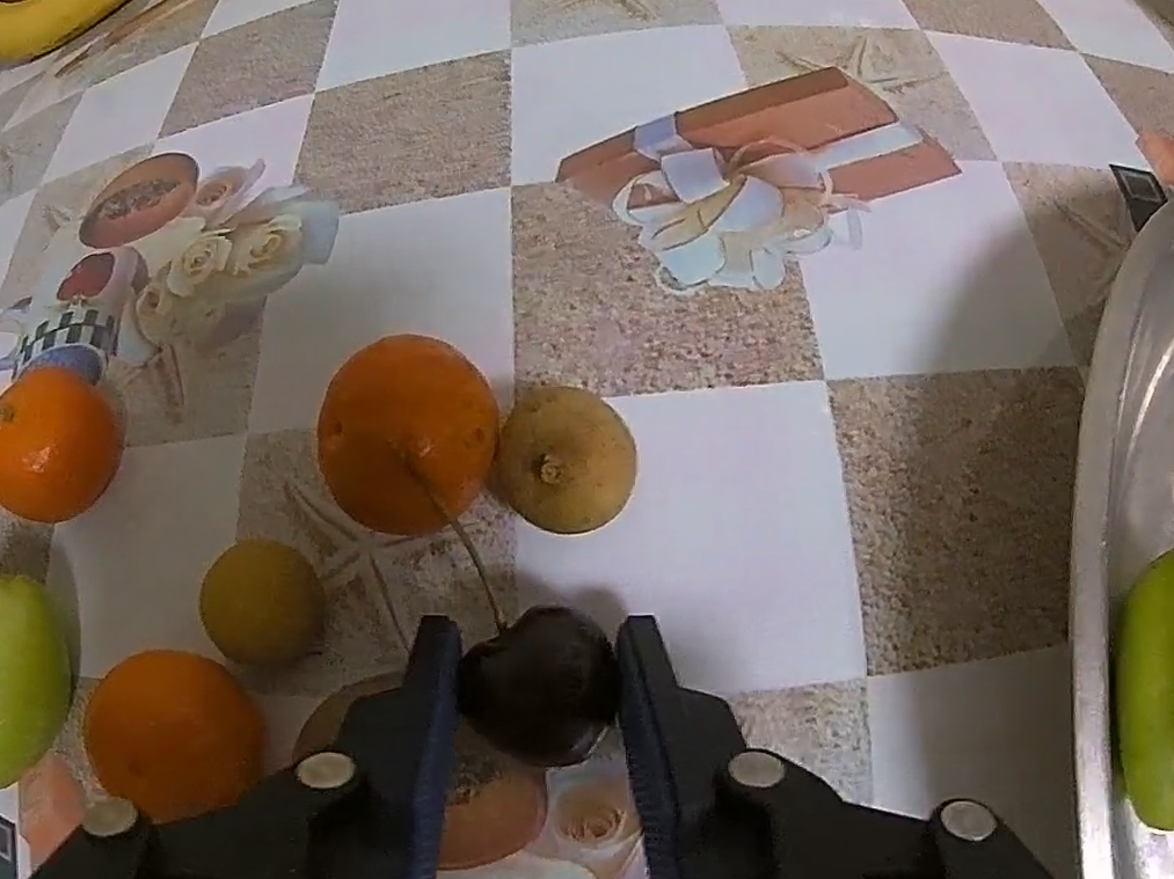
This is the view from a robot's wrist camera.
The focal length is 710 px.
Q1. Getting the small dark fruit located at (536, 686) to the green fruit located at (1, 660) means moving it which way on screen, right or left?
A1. left

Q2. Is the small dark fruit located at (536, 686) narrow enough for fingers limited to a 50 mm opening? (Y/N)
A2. Y

